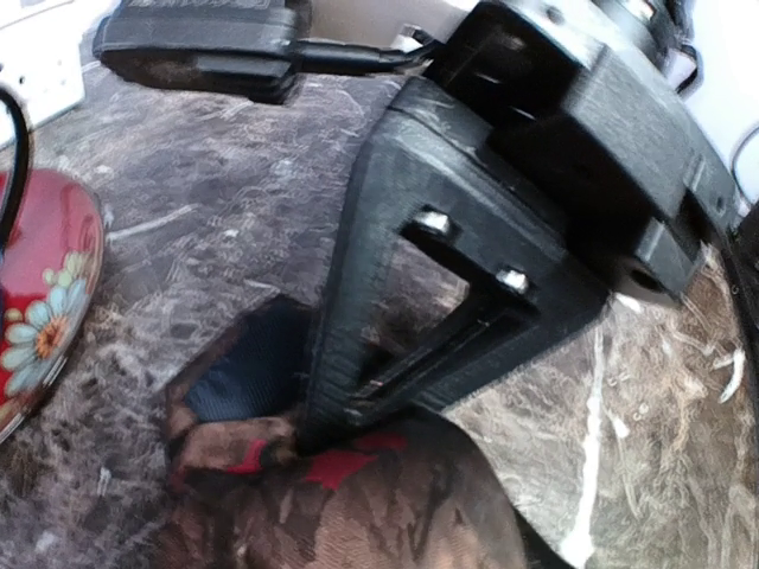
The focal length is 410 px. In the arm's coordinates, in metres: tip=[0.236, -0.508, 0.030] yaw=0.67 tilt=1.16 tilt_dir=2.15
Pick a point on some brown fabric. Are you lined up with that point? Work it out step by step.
Brown fabric: pixel (444, 510)
Spot straight below the gripper: (367, 513)
Gap right in the image: about 0.006 m
Gap up in the image: about -0.009 m
Image right, in the arm's axes = (cos(yaw), sin(yaw)) = (cos(0.67), sin(0.67)) = (0.784, 0.621)
Image up, in the arm's axes = (-sin(yaw), cos(yaw)) = (-0.621, 0.784)
Move = gap right * image right + gap up * image up = 0.006 * (0.784, 0.621) + (-0.009) * (-0.621, 0.784) = (0.010, -0.003) m
Goal = tip + move = (0.236, -0.508) + (0.010, -0.003) = (0.246, -0.511) m
Distance to move = sqrt(0.010^2 + (-0.003)^2) = 0.010 m
Lined up (within 0.02 m)? 0.010 < 0.02, so yes
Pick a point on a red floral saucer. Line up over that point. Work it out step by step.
Red floral saucer: pixel (51, 266)
Spot straight below the gripper: (367, 513)
Gap right in the image: about -0.130 m
Gap up in the image: about 0.071 m
Image right, in the arm's axes = (cos(yaw), sin(yaw)) = (cos(0.67), sin(0.67)) = (0.784, 0.621)
Image up, in the arm's axes = (-sin(yaw), cos(yaw)) = (-0.621, 0.784)
Move = gap right * image right + gap up * image up = -0.130 * (0.784, 0.621) + 0.071 * (-0.621, 0.784) = (-0.146, -0.025) m
Goal = tip + move = (0.236, -0.508) + (-0.146, -0.025) = (0.090, -0.533) m
Distance to move = sqrt((-0.146)^2 + (-0.025)^2) = 0.148 m
Lined up before the move (within 0.02 m)? 0.148 >= 0.02, so no
